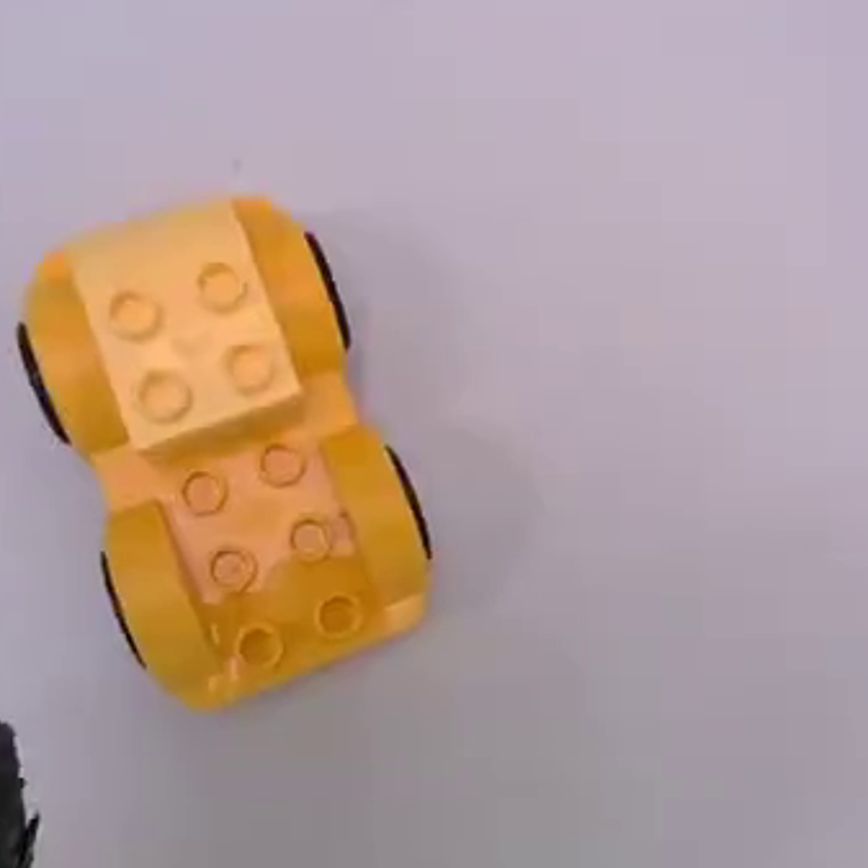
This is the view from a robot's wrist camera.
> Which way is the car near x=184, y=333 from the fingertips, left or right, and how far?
left by 5.8cm
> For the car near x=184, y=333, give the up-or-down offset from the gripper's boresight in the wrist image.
up by 0.4cm
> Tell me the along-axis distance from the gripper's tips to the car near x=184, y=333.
roughly 9.9cm
